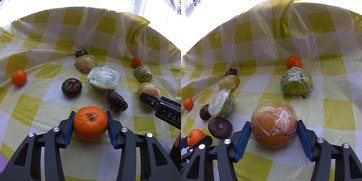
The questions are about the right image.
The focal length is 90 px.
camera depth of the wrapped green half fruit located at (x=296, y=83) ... 14.1 cm
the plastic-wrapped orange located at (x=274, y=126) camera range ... 9.6 cm
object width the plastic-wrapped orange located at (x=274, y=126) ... 5.5 cm
